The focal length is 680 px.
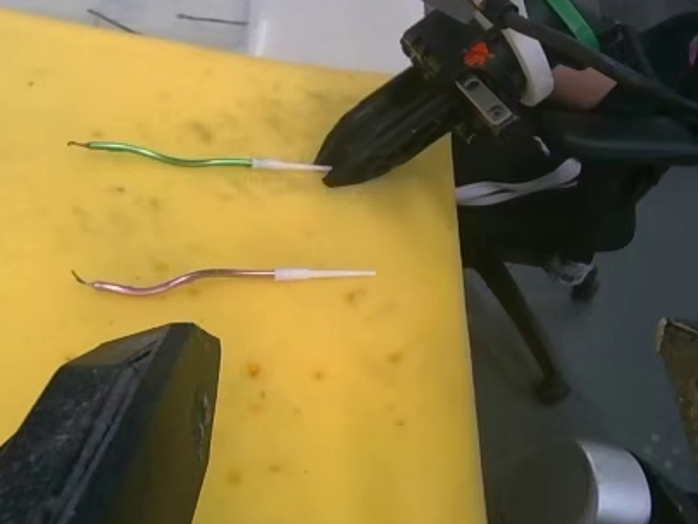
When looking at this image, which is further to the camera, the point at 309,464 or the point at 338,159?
the point at 338,159

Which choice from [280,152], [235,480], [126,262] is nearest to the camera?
[235,480]

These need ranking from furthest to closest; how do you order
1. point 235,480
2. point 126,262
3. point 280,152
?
point 280,152
point 126,262
point 235,480

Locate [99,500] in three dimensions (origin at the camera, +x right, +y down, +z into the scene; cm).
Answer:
(-2.2, 2.1, 5.9)

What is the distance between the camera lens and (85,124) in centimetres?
30.1

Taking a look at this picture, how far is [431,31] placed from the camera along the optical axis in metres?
0.275

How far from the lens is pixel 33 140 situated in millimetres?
286

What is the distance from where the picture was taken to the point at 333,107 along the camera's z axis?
13.58 inches

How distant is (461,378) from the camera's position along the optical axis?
228 millimetres

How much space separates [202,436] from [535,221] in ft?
2.449

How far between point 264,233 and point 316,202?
31 mm

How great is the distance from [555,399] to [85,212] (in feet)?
2.811

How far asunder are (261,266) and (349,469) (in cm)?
8.9

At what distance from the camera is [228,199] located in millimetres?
280

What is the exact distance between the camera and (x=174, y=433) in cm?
7.7

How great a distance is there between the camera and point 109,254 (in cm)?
24.4

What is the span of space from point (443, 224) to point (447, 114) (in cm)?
4.7

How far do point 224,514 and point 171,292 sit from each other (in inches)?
3.39

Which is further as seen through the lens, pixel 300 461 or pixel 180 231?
pixel 180 231

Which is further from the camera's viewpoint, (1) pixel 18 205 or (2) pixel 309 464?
(1) pixel 18 205

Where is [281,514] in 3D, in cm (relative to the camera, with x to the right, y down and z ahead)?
(-1.8, 6.8, 18.0)

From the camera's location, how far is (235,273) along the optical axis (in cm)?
24.6

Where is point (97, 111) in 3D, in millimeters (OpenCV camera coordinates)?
(-112, -67, 311)
